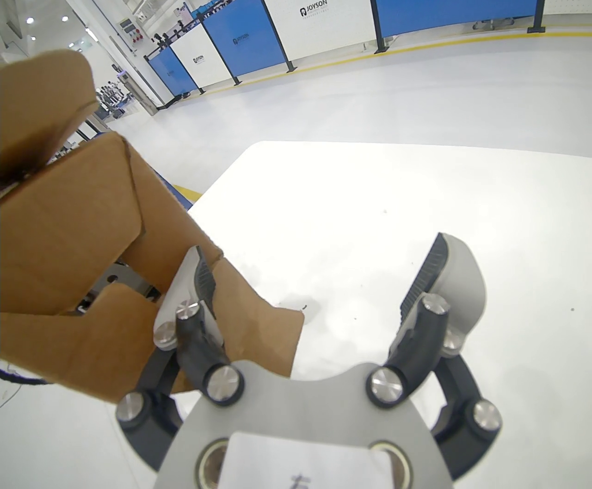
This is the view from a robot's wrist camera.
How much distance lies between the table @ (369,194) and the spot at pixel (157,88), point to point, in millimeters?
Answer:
6182 millimeters
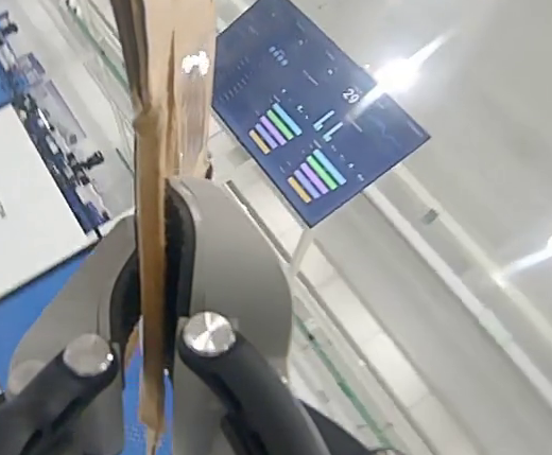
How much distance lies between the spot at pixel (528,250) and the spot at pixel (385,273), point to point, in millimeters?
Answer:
1119 millimeters
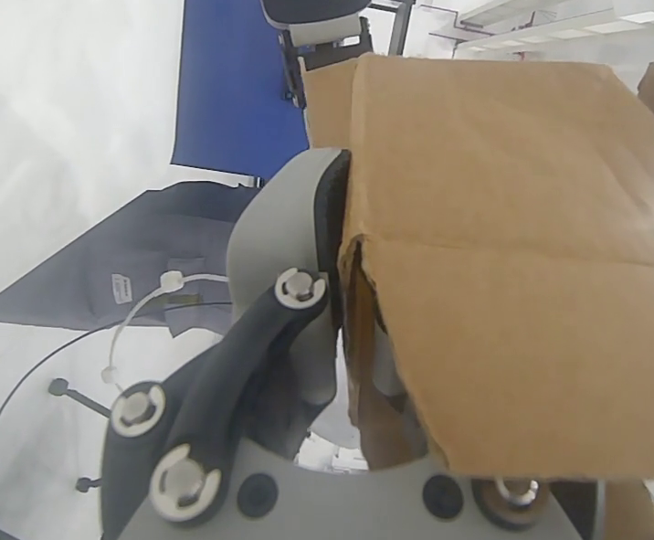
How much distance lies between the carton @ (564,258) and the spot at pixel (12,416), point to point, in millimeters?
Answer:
1795 millimeters
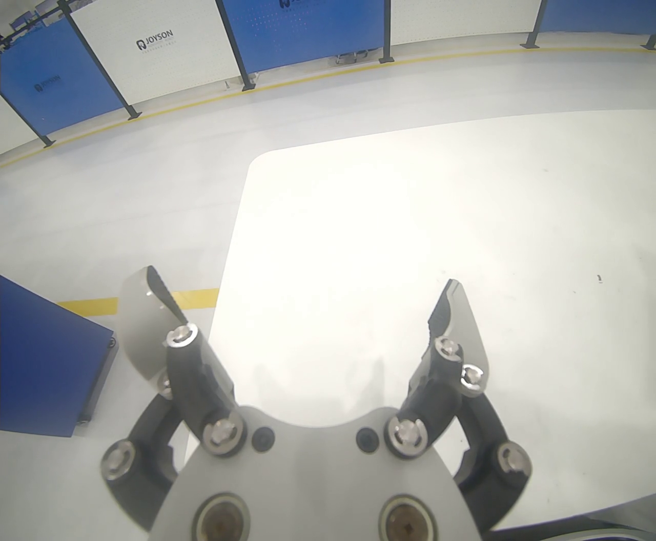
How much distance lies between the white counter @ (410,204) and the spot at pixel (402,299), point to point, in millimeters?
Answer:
169 millimeters
